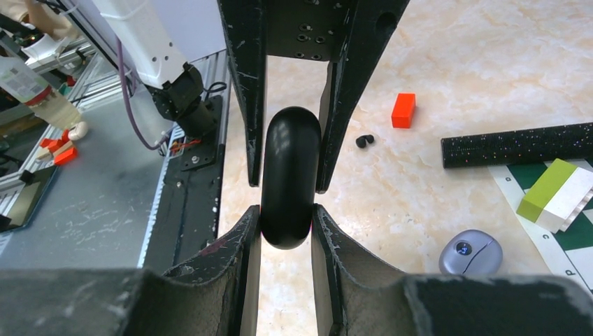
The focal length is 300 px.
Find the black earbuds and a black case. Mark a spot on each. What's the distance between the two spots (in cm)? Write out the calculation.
Black earbuds: pixel (364, 140), depth: about 45.1 cm
Black case: pixel (288, 155), depth: about 12.3 cm
Gap across the image: about 11.1 cm
Depth gap = 45.1 - 12.3 = 32.8 cm
Total distance = sqrt(gap across the image^2 + depth gap^2) = sqrt(11.1^2 + 32.8^2) = 34.6 cm
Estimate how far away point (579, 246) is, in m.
0.29
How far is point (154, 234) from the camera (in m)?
0.48
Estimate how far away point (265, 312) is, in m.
0.36
